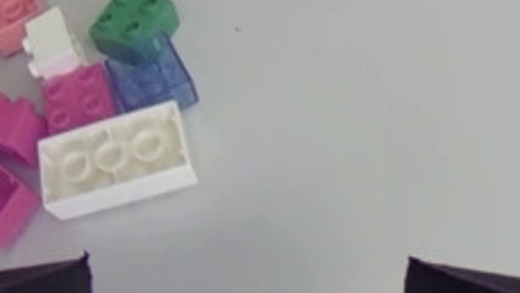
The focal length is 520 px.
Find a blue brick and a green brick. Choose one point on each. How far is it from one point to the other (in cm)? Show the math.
Blue brick: at (155, 82), depth: about 22.1 cm
Green brick: at (135, 21), depth: about 23.4 cm
Offset in the image plane: about 3.3 cm
Depth offset = 23.4 - 22.1 = 1.3 cm
Distance = sqrt(offset in the image plane^2 + depth offset^2) = sqrt(3.3^2 + 1.3^2) = 3.5 cm
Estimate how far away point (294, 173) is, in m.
0.22
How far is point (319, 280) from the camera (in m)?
0.20
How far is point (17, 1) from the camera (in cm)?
25.3
